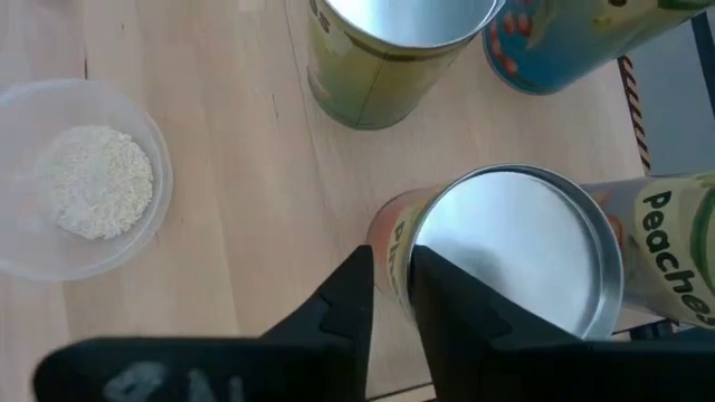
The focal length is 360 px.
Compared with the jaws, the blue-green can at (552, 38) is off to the right.
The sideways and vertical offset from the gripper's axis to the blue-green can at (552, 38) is 8.4cm to the right and 6.8cm up.
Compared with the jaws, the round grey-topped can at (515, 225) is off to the right.
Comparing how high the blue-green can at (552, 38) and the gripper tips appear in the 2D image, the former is higher.
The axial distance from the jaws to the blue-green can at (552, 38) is 9.3cm.
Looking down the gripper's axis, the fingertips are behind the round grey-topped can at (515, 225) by 1.0cm.
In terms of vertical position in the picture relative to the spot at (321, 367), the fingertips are further up.
